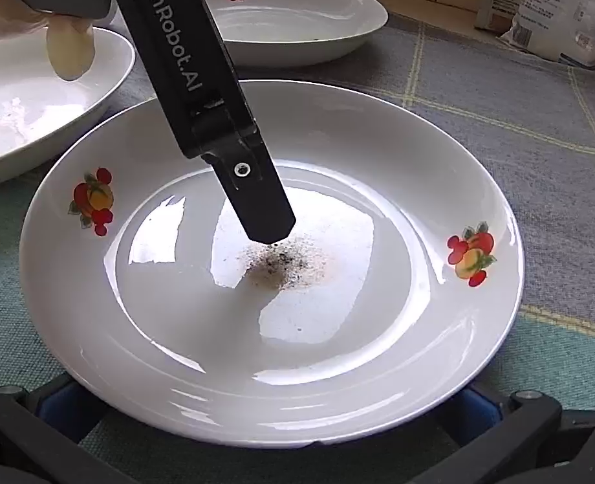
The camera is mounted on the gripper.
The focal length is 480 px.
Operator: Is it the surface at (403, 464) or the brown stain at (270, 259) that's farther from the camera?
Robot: Looks like the brown stain at (270, 259).
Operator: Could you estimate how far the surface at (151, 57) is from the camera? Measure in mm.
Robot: About 110 millimeters.
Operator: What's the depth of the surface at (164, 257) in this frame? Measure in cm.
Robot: 16.3 centimeters, roughly.
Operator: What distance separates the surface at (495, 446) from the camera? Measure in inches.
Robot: The depth is 2.7 inches.
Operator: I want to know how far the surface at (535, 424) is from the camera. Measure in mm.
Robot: The camera is 76 millimeters from the surface at (535, 424).
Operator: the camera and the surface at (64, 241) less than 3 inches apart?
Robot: No
